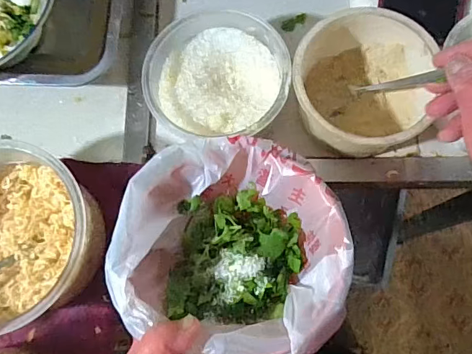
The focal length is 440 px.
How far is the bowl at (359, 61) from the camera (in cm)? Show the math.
Opposite edges: (365, 7), (365, 157)
Actual size ~ 14.4 cm
Size in the image = 157 - 7 = 150 px
Depth = focal length * actual size / size in the image = 440 * 14.4 / 150 = 42.2 cm
